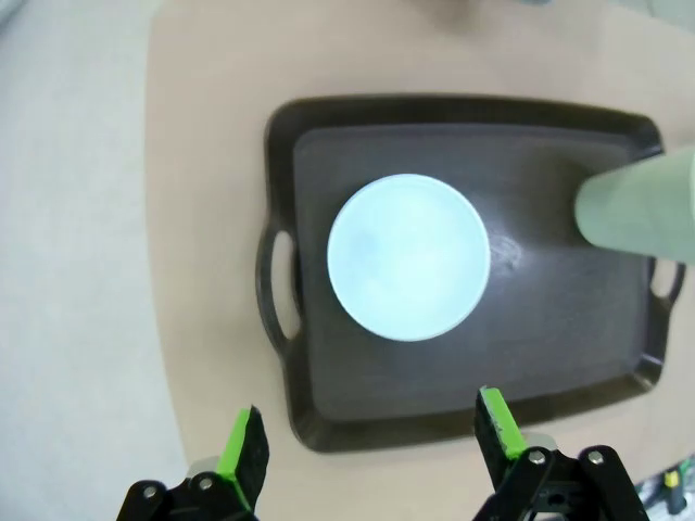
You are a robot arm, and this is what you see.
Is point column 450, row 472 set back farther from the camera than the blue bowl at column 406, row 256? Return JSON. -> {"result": true}
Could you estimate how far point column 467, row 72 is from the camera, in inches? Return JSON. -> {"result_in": 13}
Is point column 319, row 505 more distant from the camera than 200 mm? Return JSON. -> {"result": true}
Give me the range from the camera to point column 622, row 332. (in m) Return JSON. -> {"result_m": 0.37}
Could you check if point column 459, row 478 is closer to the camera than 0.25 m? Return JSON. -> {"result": false}
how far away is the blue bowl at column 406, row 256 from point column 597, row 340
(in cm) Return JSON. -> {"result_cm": 26}
